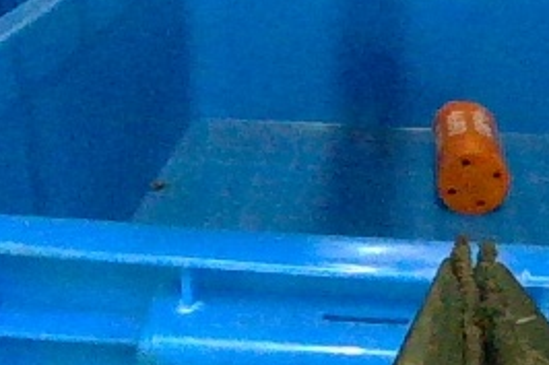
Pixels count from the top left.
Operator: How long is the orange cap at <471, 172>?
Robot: 2.9in
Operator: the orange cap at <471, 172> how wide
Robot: 1.5in
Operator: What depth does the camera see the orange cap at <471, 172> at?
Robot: 19.7in
